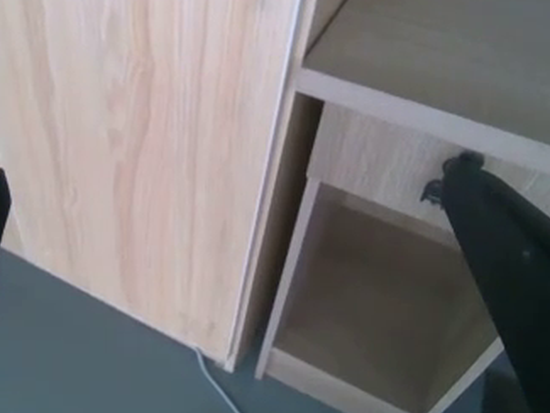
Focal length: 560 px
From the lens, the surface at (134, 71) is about 619 mm away.
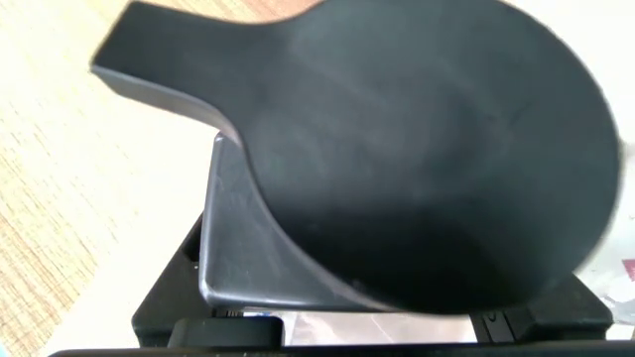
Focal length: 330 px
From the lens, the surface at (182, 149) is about 209 mm away.
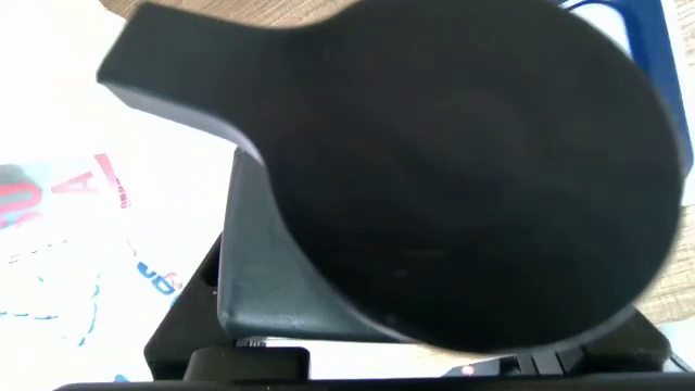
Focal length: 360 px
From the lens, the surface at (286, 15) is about 205 mm away.
